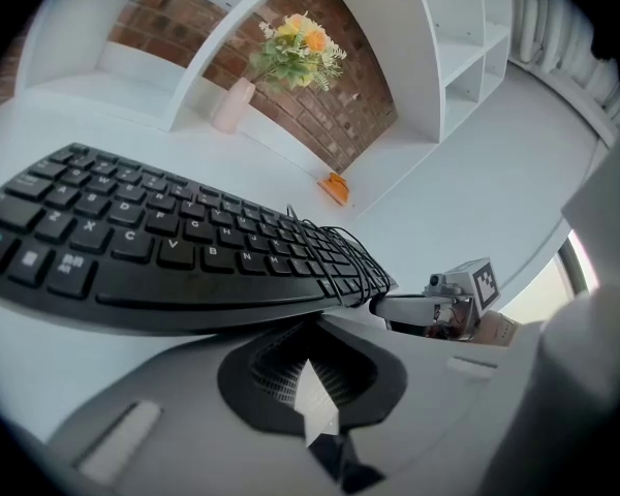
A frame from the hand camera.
Question: How far is point x=284, y=106 from me, looking through this camera?
[1] 0.246 m
[2] 0.083 m
[3] 0.425 m
[4] 0.143 m
Answer: 3

Question: So which is further, point x=407, y=297 or point x=437, y=131?
[1] point x=407, y=297
[2] point x=437, y=131
Answer: 2

Question: between point x=384, y=149 and point x=202, y=150 which is further from camera
[1] point x=384, y=149
[2] point x=202, y=150
Answer: 1

Question: Check whether the distance from the camera to point x=362, y=105 is below 1 m.
[1] Yes
[2] No
Answer: 1

Question: Estimate the camera's range to point x=383, y=315.
[1] 0.179 m
[2] 0.044 m
[3] 0.089 m
[4] 0.362 m
Answer: 1

Question: Measure the straight-line distance from point x=384, y=149 to point x=362, y=105.
[1] 0.103 m
[2] 0.226 m
Answer: 2

